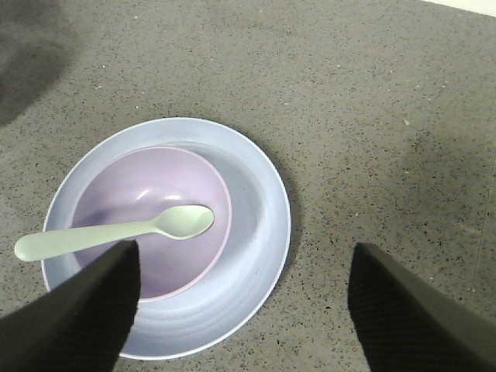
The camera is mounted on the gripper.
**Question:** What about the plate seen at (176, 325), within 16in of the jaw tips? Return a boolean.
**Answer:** True

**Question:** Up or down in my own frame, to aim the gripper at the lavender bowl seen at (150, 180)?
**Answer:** down

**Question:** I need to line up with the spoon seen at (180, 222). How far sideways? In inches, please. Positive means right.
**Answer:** -2.3

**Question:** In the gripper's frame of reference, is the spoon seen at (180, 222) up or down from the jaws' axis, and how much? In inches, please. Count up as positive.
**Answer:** -3.8

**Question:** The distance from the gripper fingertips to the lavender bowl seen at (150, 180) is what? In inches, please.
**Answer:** 10.5

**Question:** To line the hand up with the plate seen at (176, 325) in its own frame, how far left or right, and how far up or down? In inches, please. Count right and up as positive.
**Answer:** -2.3, -6.5

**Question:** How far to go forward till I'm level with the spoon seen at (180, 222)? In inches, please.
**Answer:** 8.1

